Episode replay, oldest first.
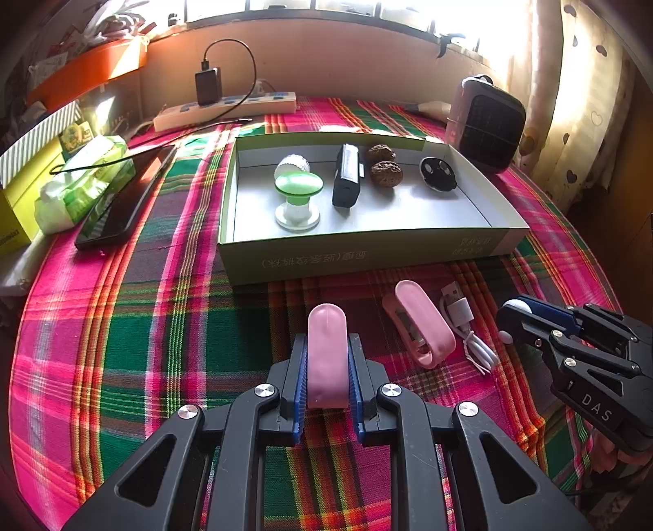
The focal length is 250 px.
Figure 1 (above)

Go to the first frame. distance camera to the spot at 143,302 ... 13.1 centimeters
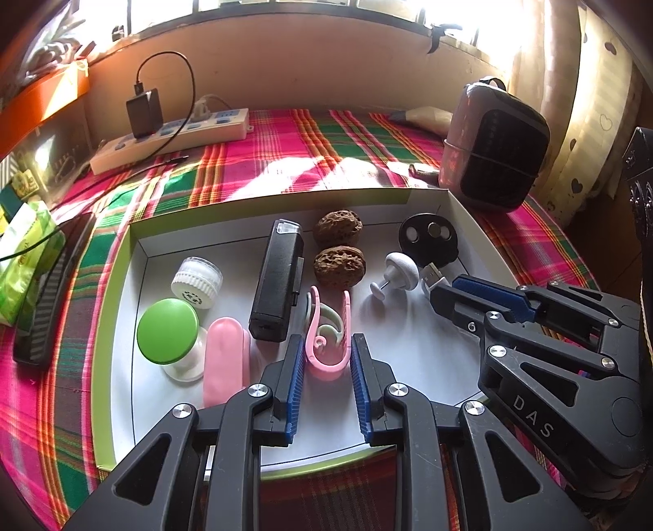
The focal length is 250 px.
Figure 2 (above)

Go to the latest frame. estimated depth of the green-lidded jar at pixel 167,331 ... 9.4 centimeters
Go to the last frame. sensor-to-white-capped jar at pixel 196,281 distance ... 11.7 centimeters
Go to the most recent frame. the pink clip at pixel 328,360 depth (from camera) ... 11.6 centimeters
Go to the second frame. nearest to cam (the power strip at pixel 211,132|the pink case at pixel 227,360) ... the pink case
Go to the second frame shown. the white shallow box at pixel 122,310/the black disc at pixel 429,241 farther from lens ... the black disc
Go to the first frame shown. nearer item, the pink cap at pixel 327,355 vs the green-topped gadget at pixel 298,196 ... the pink cap
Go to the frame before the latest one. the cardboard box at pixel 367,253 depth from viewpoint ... 14.4 centimeters
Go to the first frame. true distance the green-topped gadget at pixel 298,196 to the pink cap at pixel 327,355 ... 10.1 centimeters
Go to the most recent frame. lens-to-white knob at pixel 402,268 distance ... 14.0 centimeters
